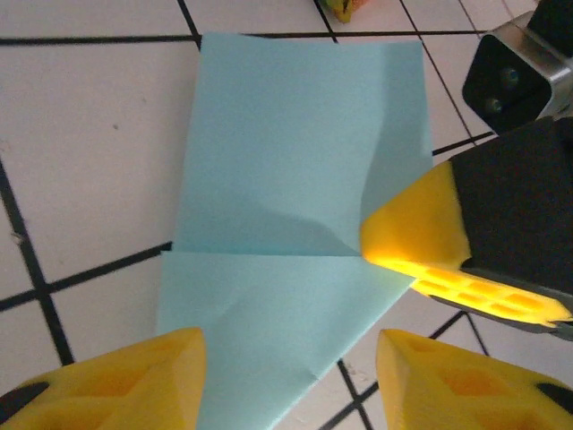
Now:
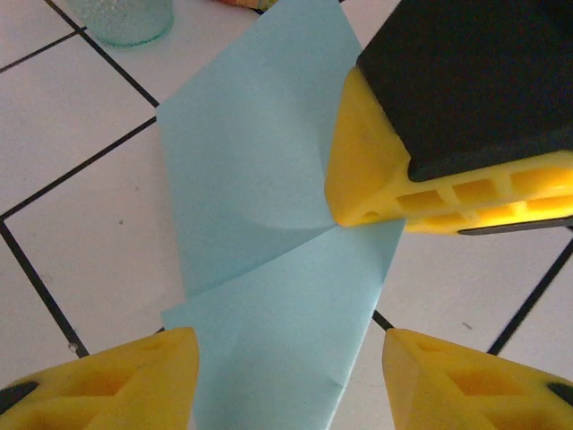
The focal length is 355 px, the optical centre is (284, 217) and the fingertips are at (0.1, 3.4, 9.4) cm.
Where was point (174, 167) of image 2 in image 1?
[205, 111]
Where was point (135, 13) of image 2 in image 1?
out of view
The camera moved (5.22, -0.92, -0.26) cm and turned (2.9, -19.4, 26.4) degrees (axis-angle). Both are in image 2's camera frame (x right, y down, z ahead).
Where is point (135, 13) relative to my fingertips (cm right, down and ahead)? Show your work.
Same point in image 1: out of view, so can't triangulate
Estimated depth ≈ 20.3 cm
Right of the camera ≈ -8.6 cm
Down from the camera ≈ -11.8 cm
Offset = (right, down, depth) − fingertips = (-8.6, -11.8, 20.3) − (0.1, 3.4, 9.4) = (-8.7, -15.2, 10.9) cm
Between the fingers? no
